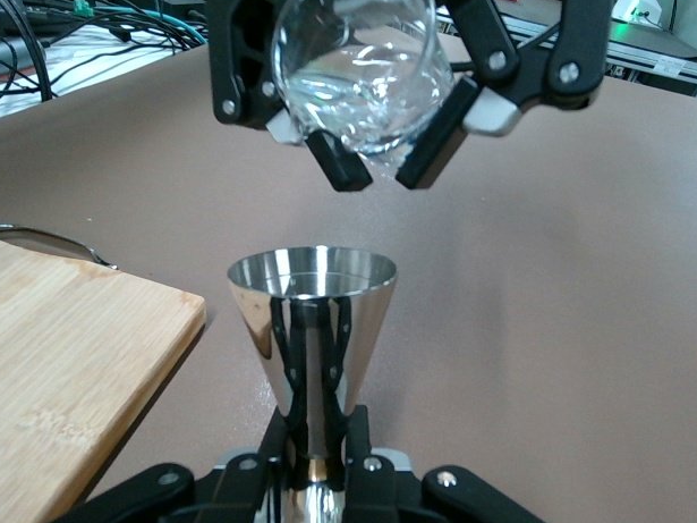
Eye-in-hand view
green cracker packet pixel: not in frame
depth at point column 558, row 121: 68.5 cm
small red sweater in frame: false
